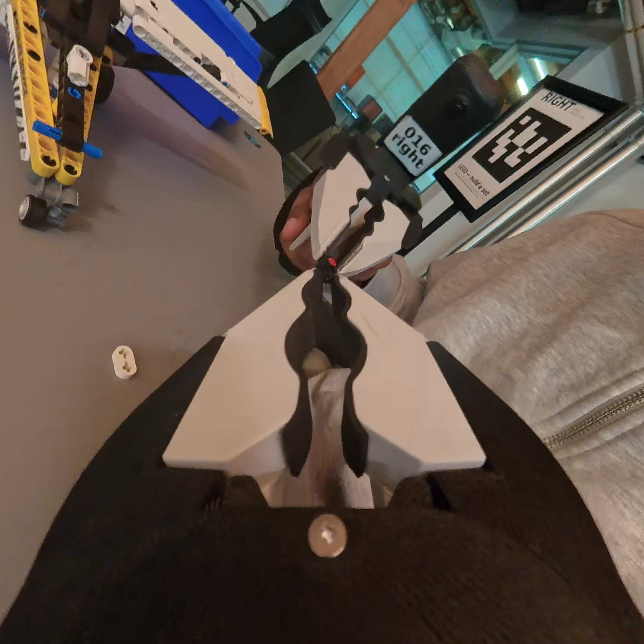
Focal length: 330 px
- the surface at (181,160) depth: 31.8 cm
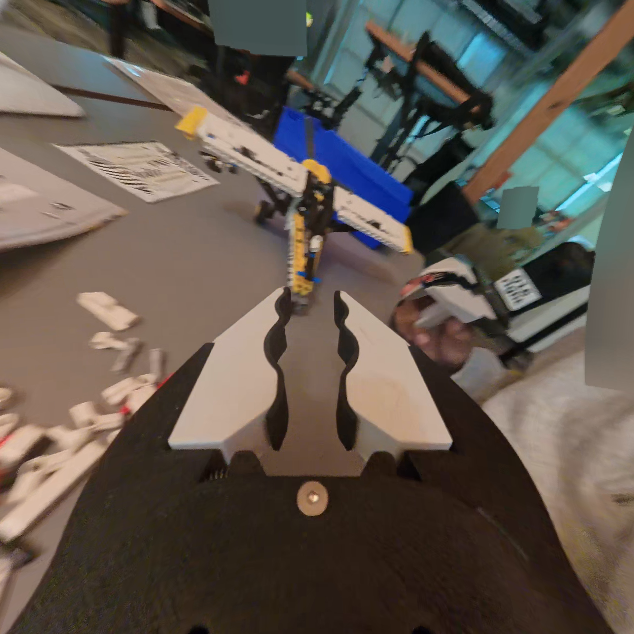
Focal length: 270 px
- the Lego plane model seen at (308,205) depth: 29.3 cm
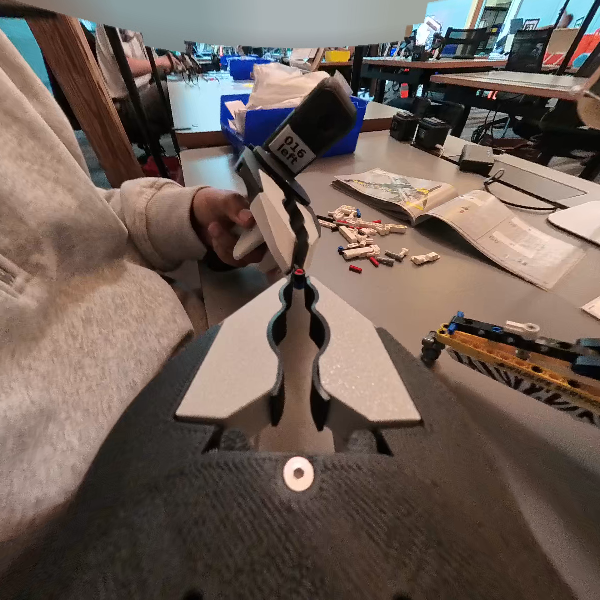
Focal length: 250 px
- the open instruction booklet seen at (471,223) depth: 34.3 cm
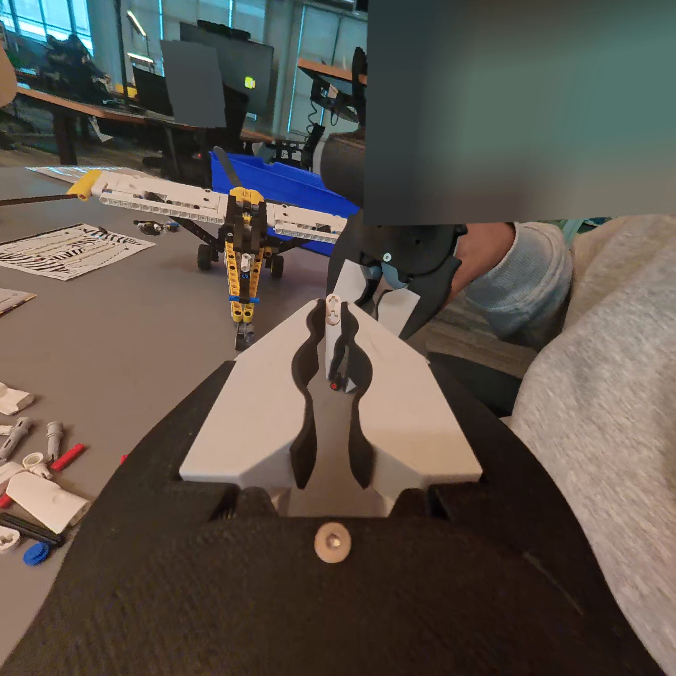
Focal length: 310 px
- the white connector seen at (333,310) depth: 14.4 cm
